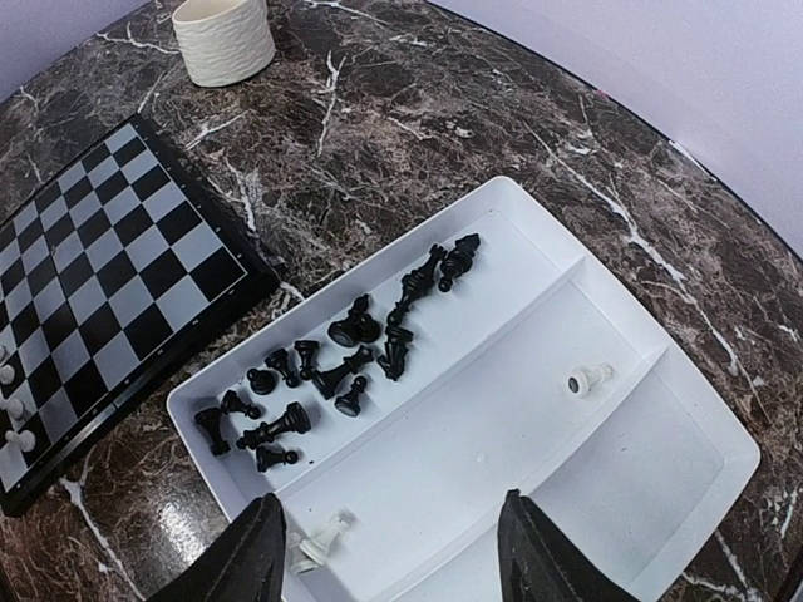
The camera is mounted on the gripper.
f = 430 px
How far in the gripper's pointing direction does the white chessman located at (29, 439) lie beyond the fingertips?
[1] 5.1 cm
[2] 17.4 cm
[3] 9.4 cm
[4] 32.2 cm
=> [3]
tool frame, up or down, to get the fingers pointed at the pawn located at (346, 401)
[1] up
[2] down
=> [2]
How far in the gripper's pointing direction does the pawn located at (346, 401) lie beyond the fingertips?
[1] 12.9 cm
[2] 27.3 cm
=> [1]
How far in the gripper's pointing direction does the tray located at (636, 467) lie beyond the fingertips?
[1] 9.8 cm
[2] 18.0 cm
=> [1]
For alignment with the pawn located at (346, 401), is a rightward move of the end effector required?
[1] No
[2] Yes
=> [1]
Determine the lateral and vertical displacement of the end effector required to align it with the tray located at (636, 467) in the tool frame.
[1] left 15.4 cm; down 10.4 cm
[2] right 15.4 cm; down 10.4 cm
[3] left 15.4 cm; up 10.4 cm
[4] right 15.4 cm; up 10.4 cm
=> [2]
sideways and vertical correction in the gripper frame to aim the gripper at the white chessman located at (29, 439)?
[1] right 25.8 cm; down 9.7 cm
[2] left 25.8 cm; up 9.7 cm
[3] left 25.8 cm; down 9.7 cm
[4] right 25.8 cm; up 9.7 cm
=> [3]
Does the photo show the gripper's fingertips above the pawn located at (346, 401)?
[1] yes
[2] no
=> [2]
